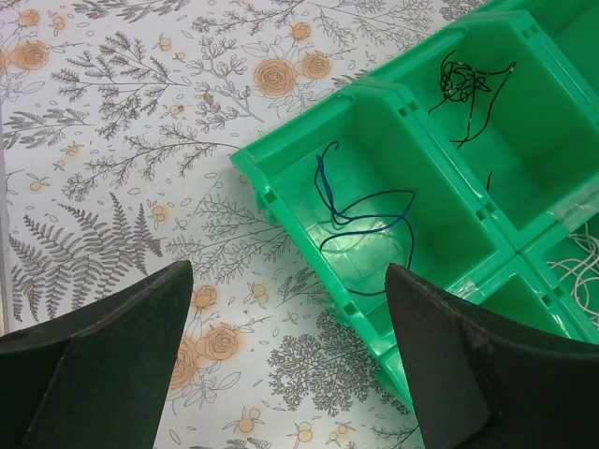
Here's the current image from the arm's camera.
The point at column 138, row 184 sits 31.7 centimeters from the camera.
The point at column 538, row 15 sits 36.7 centimeters from the camera.
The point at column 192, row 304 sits 30.2 centimeters from the camera.
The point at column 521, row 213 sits 28.6 centimeters from the camera.
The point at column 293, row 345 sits 30.2 centimeters from the camera.
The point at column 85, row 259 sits 30.3 centimeters from the camera.
